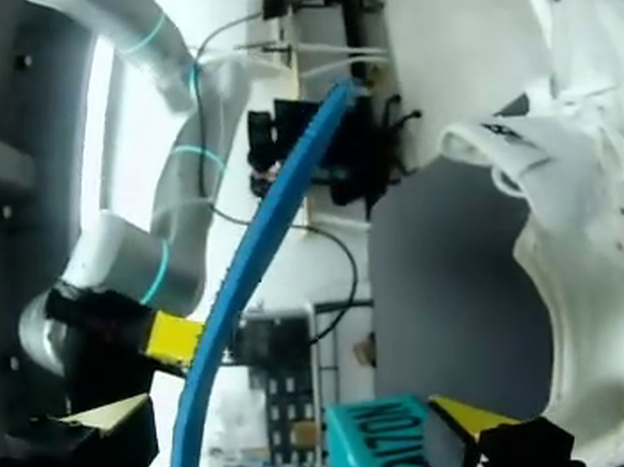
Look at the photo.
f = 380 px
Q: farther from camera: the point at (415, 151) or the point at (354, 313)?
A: The point at (354, 313).
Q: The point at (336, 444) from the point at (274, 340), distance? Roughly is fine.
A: ~2.1m.
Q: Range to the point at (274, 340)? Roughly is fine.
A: ~2.7m.
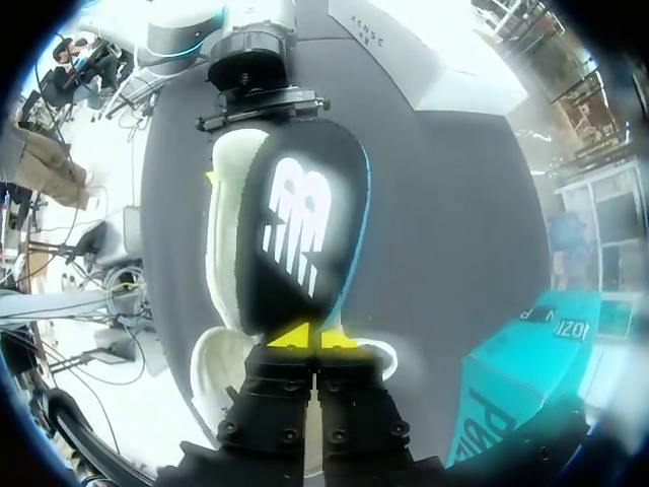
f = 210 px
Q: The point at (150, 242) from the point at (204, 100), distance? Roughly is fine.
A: ~0.2m.
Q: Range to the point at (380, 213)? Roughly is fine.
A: ~0.2m.
